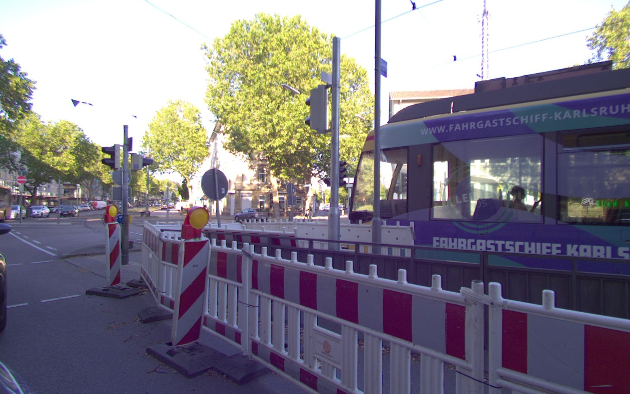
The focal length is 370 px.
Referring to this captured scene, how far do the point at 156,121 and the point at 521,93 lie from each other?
69.1 metres

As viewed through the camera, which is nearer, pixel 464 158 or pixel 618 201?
pixel 618 201

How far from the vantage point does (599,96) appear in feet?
16.1

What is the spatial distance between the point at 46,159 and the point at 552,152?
7453cm

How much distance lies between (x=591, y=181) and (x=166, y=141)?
58.6 meters

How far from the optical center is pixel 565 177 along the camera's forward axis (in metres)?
5.08

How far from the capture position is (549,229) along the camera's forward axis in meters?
5.19

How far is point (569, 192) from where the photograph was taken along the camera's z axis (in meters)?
5.07

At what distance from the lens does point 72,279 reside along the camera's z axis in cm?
746

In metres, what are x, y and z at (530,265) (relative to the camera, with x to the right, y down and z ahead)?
(3.03, 0.94, 5.28)

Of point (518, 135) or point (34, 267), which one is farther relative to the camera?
point (34, 267)

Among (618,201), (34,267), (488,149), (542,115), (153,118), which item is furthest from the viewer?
(153,118)

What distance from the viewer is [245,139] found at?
35815mm

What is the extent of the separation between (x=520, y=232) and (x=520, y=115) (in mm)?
1637

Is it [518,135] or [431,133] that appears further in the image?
[431,133]

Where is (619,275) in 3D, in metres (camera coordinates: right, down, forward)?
(3.85, 0.96, 4.76)

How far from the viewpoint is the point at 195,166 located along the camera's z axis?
6175 centimetres

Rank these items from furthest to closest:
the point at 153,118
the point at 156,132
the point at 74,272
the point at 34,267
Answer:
the point at 153,118 > the point at 156,132 > the point at 34,267 > the point at 74,272

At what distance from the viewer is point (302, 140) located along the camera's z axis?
4089 cm

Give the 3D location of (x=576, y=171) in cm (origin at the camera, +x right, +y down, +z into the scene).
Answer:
(350, -32, 503)

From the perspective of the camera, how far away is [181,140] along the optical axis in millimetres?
57712

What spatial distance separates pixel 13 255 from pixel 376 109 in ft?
39.4

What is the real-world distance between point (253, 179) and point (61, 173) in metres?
36.1
